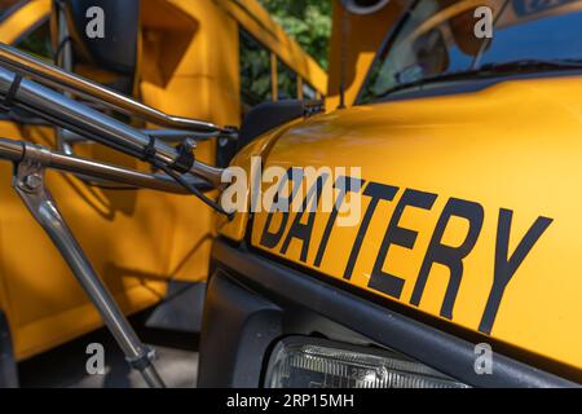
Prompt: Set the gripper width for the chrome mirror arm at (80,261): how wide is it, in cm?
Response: 2 cm

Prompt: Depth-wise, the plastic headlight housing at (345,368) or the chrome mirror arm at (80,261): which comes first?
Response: The plastic headlight housing

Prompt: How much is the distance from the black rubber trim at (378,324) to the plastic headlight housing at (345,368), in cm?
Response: 6 cm

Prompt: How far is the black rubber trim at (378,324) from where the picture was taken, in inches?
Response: 26 in

